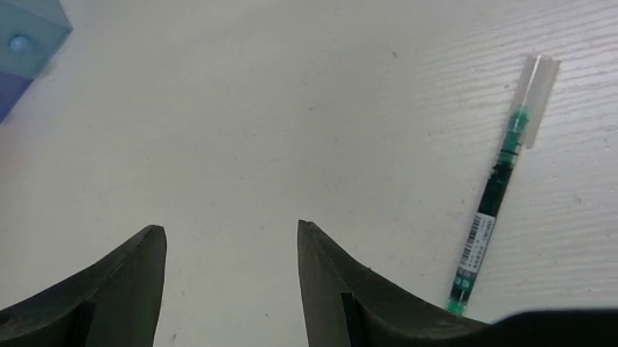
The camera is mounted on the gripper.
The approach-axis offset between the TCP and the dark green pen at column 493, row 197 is 5.8 centimeters.
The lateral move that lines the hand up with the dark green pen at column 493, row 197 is 13.0 centimeters right.
